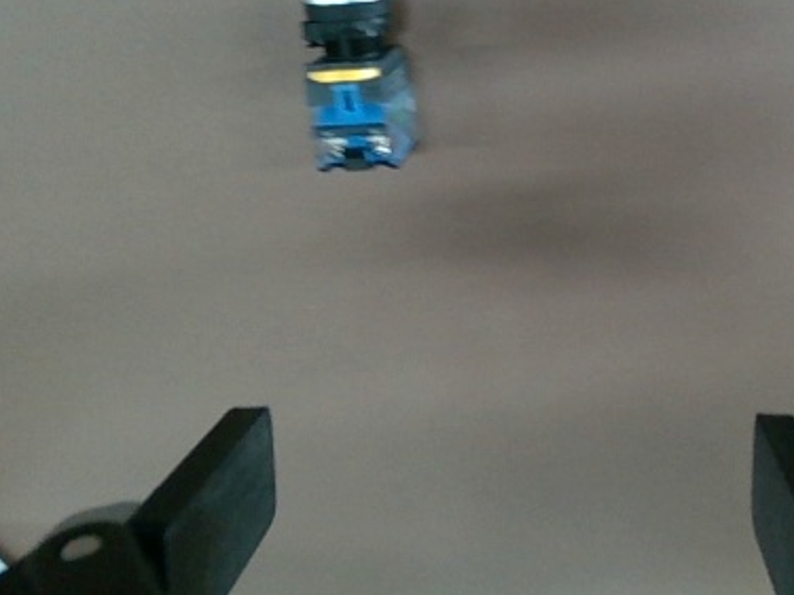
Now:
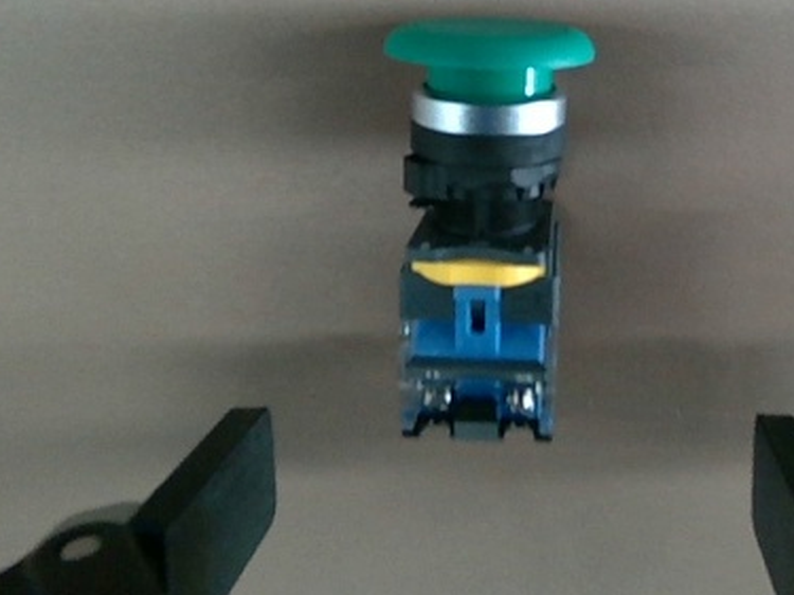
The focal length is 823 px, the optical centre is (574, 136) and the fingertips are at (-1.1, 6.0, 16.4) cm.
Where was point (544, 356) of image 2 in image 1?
[387, 120]
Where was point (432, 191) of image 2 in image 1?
[317, 37]
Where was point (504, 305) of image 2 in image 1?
[361, 93]
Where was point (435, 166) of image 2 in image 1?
[316, 23]
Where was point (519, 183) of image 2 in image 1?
[360, 28]
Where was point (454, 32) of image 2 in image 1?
out of view
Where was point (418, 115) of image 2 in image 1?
out of view
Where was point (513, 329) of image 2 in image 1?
[367, 106]
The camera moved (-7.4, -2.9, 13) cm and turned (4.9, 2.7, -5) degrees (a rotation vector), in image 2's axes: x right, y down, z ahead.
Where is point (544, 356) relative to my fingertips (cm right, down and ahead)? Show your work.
Same point in image 1: (387, 120)
Lens distortion: small
Without the rotation = (387, 120) rotated by (-4.9, -2.7, 5) degrees = (345, 172)
Shift in x = 345 - 544 = -199 px
Pixels from centre = 345 - 574 = -229 px
Depth = (focal length * move right - pixels from centre * move ahead) / shift = (823 * (-7.4) - (-229) * 13) / (-199) = (-6090.2 - (-2977)) / (-199) = -3113.2 / (-199) = 15.6 cm
Right of the camera = (x - centre x) * depth / focal length = (544 - 574) * 15.6 / 823 = -0.6 cm
Down from the camera = (y - centre y) * depth / focal length = (356 - 136) * 15.6 / 823 = 4.2 cm
From the fingertips = (right, down, depth) - fingertips = (-0.6, 4.2, 15.6) - (-1.1, 6.0, 16.4) = (0.5, -1.8, -0.8) cm
Would closing now pinch that exact spot? no
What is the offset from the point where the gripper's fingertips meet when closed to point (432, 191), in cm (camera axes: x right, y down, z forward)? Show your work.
Same point in image 1: (317, 37)
Lens distortion: small
Without the rotation = (317, 37) rotated by (-4.9, -2.7, 5) degrees = (283, 83)
Shift in x = 283 - 432 = -149 px
Pixels from centre = 283 - 574 = -291 px
Depth = (focal length * move right - pixels from centre * move ahead) / shift = (823 * (-7.4) - (-291) * 13) / (-149) = (-6090.2 - (-3783)) / (-149) = -2307.2 / (-149) = 15.5 cm
Right of the camera = (x - centre x) * depth / focal length = (432 - 574) * 15.5 / 823 = -2.7 cm
Down from the camera = (y - centre y) * depth / focal length = (191 - 136) * 15.5 / 823 = 1.0 cm
From the fingertips = (right, down, depth) - fingertips = (-2.7, 1.0, 15.5) - (-1.1, 6.0, 16.4) = (-1.6, -5.0, -0.9) cm
Would closing now pinch that exact spot? no
